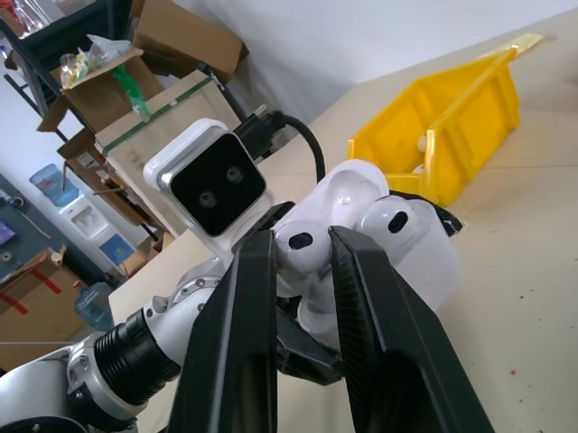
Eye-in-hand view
estimated depth of the earbuds seen at (x=295, y=250) - 10 cm
camera depth of the point at (x=196, y=178) - 17 cm
3D dist the point at (x=425, y=179) to the earbuds seen at (x=295, y=250) - 27 cm
